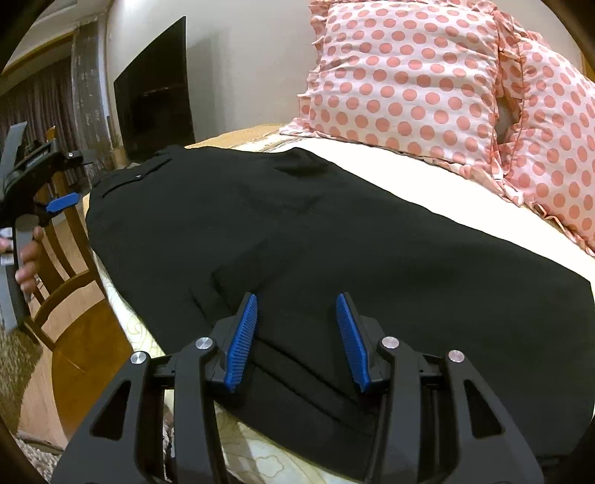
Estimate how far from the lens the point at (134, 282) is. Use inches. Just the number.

5.2

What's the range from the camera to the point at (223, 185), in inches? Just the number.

9.1

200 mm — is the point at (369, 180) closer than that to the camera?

no

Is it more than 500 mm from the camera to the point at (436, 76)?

no

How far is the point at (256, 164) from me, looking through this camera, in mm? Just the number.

270

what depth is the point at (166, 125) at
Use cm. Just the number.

79.2

